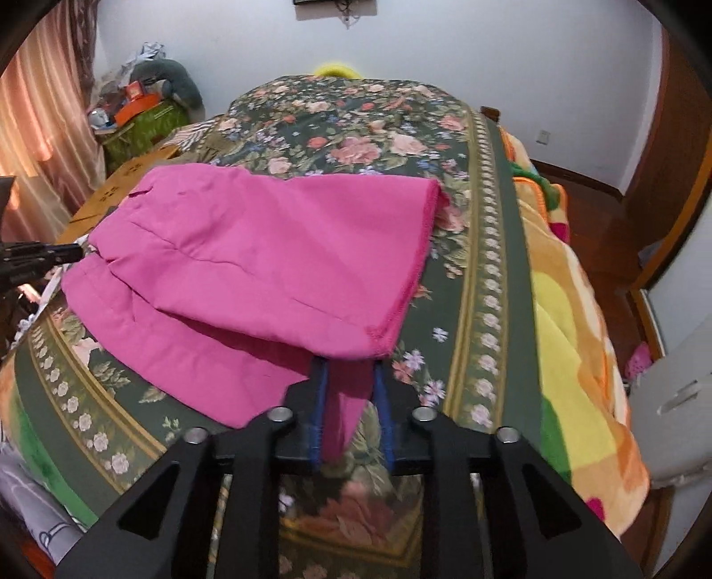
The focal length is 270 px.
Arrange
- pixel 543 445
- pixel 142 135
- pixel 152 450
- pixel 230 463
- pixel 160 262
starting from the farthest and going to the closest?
1. pixel 142 135
2. pixel 160 262
3. pixel 543 445
4. pixel 152 450
5. pixel 230 463

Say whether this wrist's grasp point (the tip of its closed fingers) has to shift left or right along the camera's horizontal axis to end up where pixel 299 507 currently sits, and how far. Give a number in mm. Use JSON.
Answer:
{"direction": "left", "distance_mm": 23}

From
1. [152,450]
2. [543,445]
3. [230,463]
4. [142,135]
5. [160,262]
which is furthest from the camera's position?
[142,135]

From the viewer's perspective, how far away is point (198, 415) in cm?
11.3

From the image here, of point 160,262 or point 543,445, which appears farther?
point 160,262

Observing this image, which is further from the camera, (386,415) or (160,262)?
(160,262)

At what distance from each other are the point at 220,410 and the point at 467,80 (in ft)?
5.517

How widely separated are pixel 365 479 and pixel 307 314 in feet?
0.291

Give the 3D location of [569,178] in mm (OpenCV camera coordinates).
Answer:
(1541, -813, 1321)

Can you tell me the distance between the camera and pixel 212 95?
123.4 cm

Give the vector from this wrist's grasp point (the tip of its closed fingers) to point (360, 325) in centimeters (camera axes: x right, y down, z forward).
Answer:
(0.6, -1.8, 3.5)

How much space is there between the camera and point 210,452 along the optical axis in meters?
0.061

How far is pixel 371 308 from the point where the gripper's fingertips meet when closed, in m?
0.055

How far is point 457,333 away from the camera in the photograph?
179 millimetres

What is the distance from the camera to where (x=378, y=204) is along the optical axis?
0.222m

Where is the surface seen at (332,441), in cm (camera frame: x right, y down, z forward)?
(-0.8, 6.9, 11.7)

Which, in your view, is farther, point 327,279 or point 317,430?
point 327,279

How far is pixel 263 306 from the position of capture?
0.148m

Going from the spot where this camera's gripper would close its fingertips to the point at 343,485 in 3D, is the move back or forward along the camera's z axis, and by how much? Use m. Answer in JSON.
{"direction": "back", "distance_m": 0.025}

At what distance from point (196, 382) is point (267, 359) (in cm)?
4.2

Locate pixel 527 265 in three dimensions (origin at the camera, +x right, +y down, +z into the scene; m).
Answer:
(0.167, -0.028, 0.217)

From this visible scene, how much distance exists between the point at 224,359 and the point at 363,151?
31.3 centimetres

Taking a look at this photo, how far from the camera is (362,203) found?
0.227m

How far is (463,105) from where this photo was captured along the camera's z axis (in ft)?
1.465

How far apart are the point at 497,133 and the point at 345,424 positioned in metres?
0.495

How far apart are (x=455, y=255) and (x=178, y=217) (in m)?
0.249

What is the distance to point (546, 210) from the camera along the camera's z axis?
29.3 centimetres
